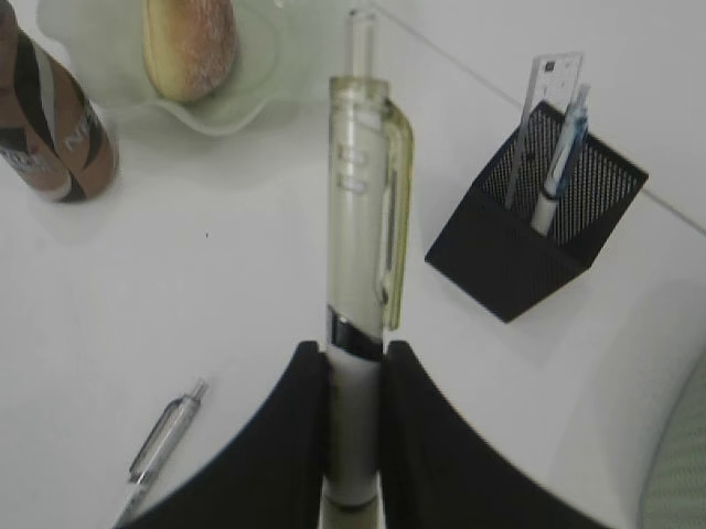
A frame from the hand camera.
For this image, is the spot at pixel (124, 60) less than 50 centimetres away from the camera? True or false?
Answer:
True.
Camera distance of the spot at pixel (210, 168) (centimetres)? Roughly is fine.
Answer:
About 39 centimetres.
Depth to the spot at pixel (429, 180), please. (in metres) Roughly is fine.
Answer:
0.41 metres from the camera.
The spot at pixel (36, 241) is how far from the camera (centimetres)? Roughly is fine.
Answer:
I'd estimate 36 centimetres.
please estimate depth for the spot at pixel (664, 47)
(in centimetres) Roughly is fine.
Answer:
Close to 48 centimetres.
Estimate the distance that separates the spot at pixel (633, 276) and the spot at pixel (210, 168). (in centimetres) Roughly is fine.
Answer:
They're about 32 centimetres apart.
